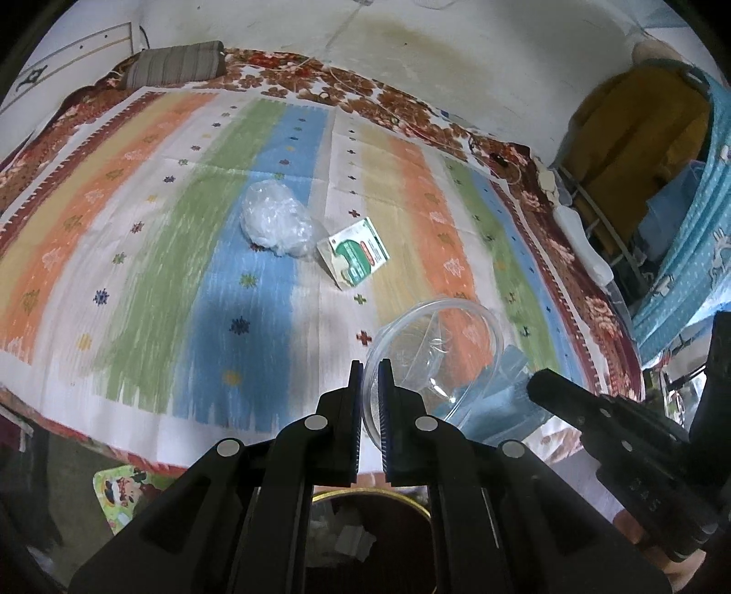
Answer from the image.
Estimate the true distance between the spot at pixel column 445, row 142 and the spot at pixel column 564, row 180.
69.9 cm
distance from camera to the spot at pixel column 351, row 227?
36.4 cm
Need depth of the spot at pixel column 581, row 192 from the camera.
94.5 cm
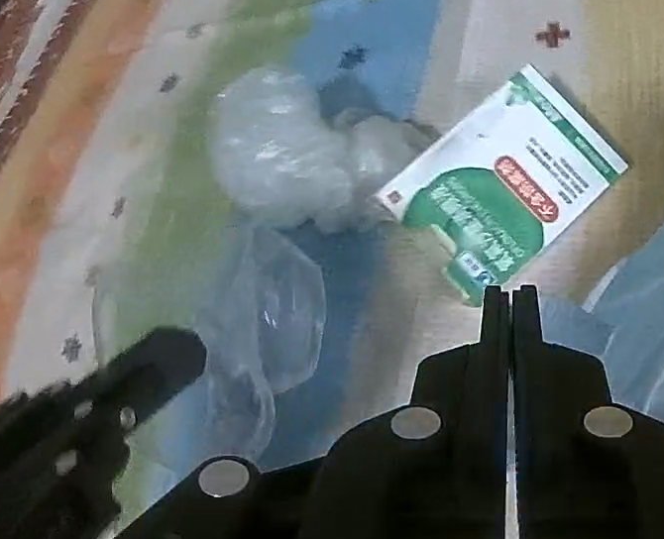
Estimate the true distance between the spot at pixel column 134, row 460 and the spot at pixel column 151, row 220.
17.3 cm
distance from camera to the spot at pixel column 151, row 220?
44.3 cm
Need depth of the spot at pixel column 134, row 460 from the camera.
36.8 cm
